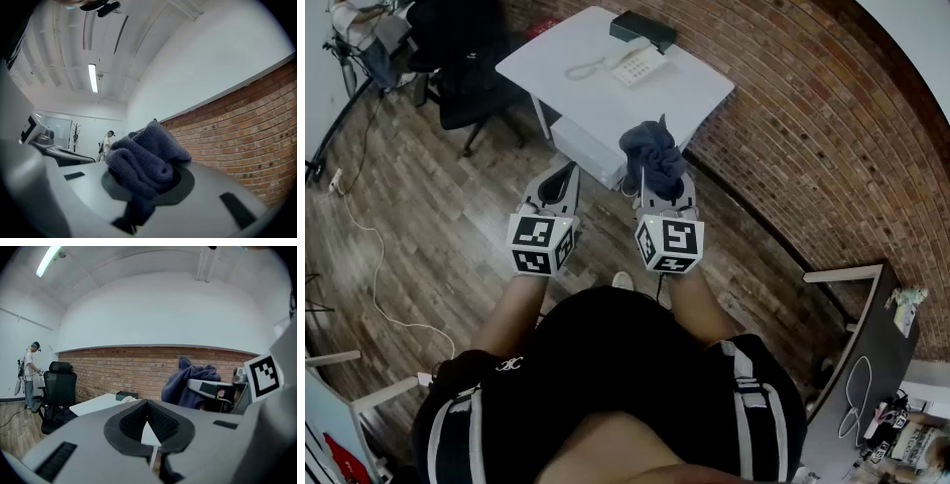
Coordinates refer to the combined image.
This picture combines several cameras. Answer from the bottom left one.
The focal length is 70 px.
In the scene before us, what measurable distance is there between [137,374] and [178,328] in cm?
75.1

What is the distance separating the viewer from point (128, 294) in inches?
36.94

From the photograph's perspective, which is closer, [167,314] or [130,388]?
[167,314]

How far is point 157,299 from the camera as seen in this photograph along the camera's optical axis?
836 millimetres

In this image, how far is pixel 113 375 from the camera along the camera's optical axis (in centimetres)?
103.8

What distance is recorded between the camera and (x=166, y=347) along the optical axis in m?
0.93

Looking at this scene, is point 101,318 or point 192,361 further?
point 101,318

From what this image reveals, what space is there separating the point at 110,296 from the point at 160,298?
0.98m

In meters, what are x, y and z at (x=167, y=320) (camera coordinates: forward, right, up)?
(0.796, 0.232, 0.532)

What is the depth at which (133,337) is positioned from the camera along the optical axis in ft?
2.84

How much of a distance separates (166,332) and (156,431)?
867 millimetres

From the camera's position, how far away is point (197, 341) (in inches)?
28.69

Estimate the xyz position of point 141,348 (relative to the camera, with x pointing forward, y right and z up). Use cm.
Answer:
(98.8, -8.7, 22.1)

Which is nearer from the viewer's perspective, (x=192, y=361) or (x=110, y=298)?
(x=192, y=361)

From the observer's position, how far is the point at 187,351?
2.896 ft

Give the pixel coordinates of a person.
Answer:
[32, 372]

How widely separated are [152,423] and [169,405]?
36 millimetres

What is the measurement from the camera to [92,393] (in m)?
1.10

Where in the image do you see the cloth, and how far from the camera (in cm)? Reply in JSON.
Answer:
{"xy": [186, 379], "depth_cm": 16.2}
